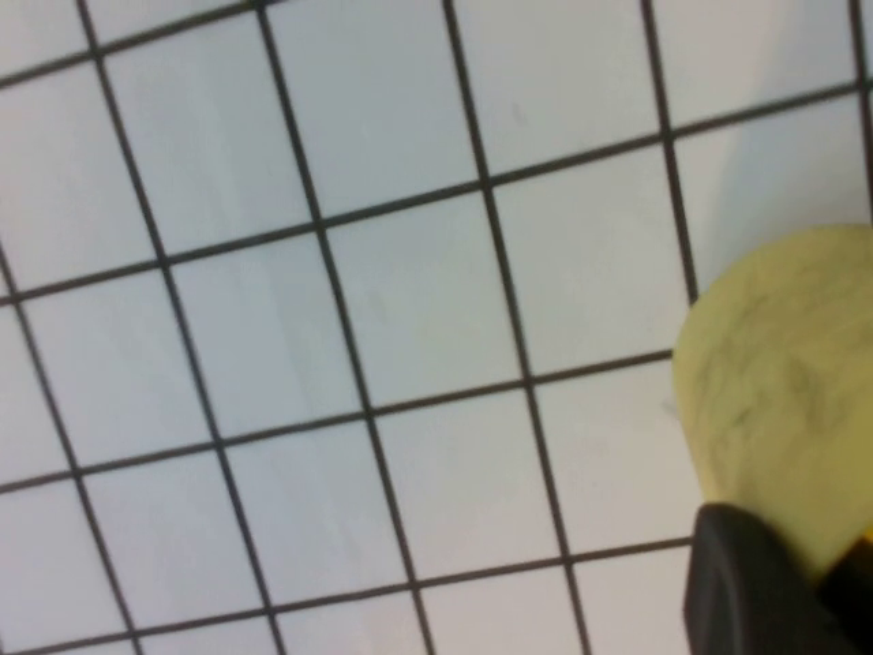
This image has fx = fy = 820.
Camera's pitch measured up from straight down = 15°
